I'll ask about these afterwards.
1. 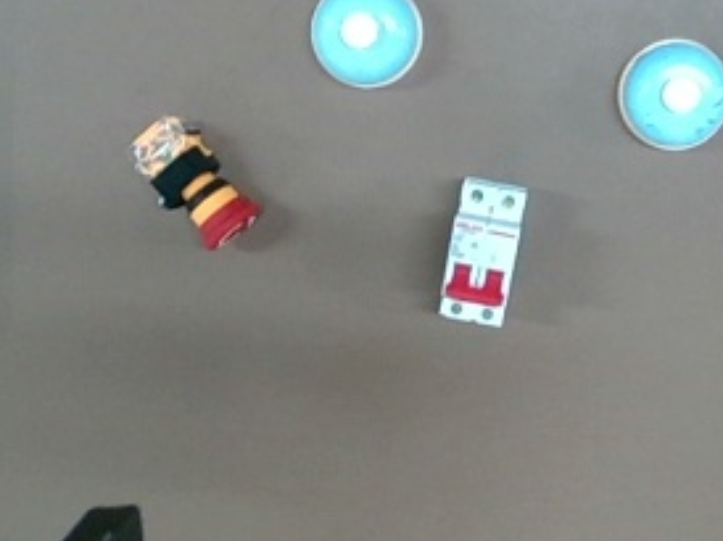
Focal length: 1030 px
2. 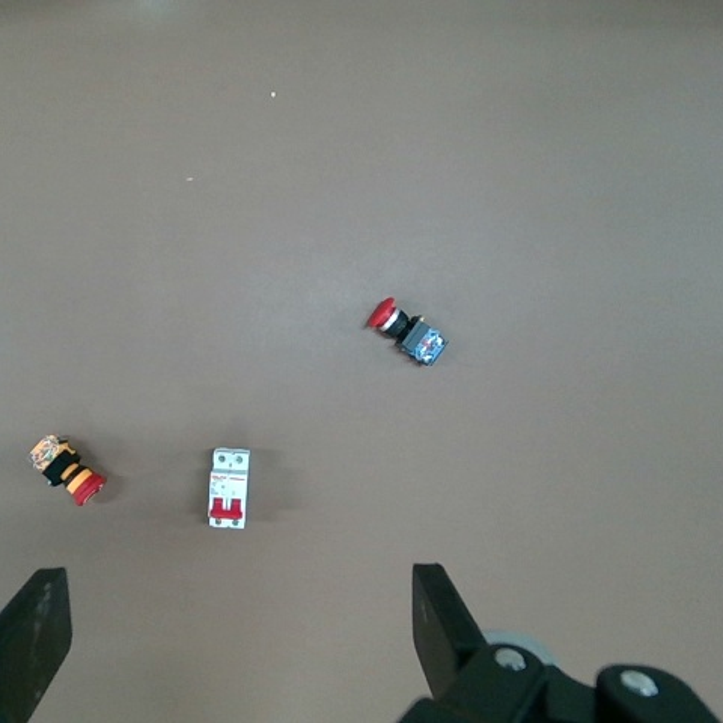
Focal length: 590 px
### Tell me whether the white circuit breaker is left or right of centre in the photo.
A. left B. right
A

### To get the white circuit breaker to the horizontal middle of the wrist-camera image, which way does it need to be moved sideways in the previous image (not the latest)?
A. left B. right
A

